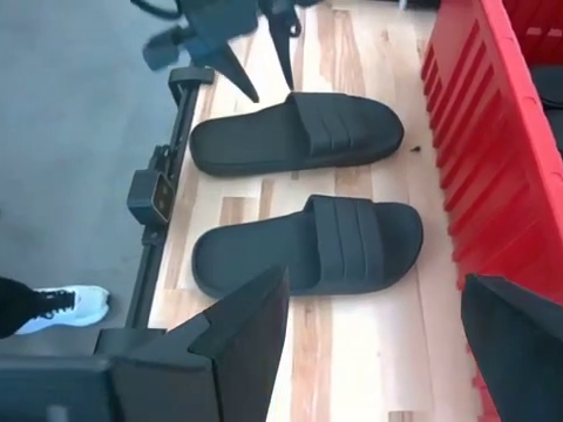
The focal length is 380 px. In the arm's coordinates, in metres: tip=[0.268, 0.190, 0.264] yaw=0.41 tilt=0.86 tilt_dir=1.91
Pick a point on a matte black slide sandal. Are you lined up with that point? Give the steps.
Matte black slide sandal: at (345, 244)
Going straight down, the gripper lands at: (325, 374)
Gap right in the image: about 0.014 m
Gap up in the image: about 0.110 m
Image right, in the arm's axes = (cos(yaw), sin(yaw)) = (cos(0.41), sin(0.41)) = (0.917, 0.399)
Image up, in the arm's axes = (-sin(yaw), cos(yaw)) = (-0.399, 0.917)
Move = gap right * image right + gap up * image up = 0.014 * (0.917, 0.399) + 0.110 * (-0.399, 0.917) = (-0.031, 0.106) m
Target = tip + move = (0.268, 0.190) + (-0.031, 0.106) = (0.237, 0.296) m
Distance to move = sqrt((-0.031)^2 + 0.106^2) = 0.110 m
Lined up (within 0.02 m)? 0.110 >= 0.02, so no
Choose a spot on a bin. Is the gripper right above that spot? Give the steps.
Bin: at (543, 218)
Going straight down, the gripper lands at: (325, 374)
Gap right in the image: about 0.122 m
Gap up in the image: about 0.071 m
Image right, in the arm's axes = (cos(yaw), sin(yaw)) = (cos(0.41), sin(0.41)) = (0.917, 0.399)
Image up, in the arm's axes = (-sin(yaw), cos(yaw)) = (-0.399, 0.917)
Move = gap right * image right + gap up * image up = 0.122 * (0.917, 0.399) + 0.071 * (-0.399, 0.917) = (0.084, 0.114) m
Target = tip + move = (0.268, 0.190) + (0.084, 0.114) = (0.352, 0.304) m
Distance to move = sqrt(0.084^2 + 0.114^2) = 0.142 m
Lined up (within 0.02 m)? 0.142 >= 0.02, so no
